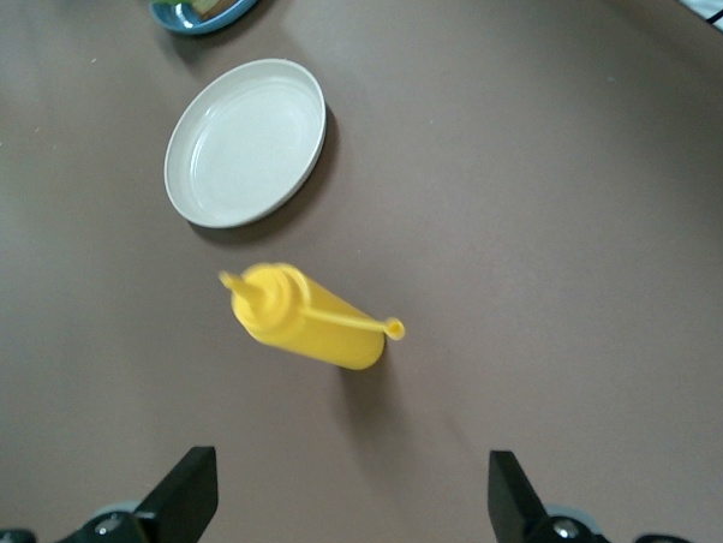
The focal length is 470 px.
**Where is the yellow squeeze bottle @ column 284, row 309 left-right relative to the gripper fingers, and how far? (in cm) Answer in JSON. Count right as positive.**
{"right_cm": -4.7}

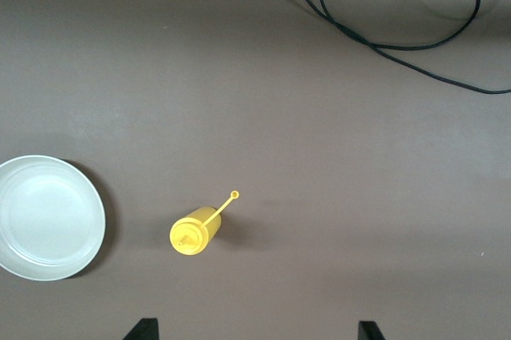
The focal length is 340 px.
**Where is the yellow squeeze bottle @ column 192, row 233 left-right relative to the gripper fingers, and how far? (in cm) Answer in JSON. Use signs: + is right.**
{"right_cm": -9.9}

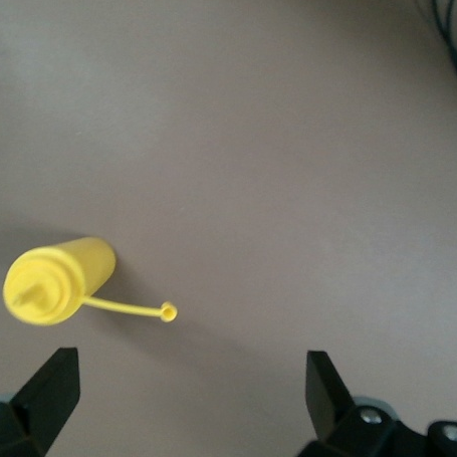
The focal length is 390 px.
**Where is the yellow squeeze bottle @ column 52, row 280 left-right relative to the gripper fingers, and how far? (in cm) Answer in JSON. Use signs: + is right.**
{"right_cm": -8.7}

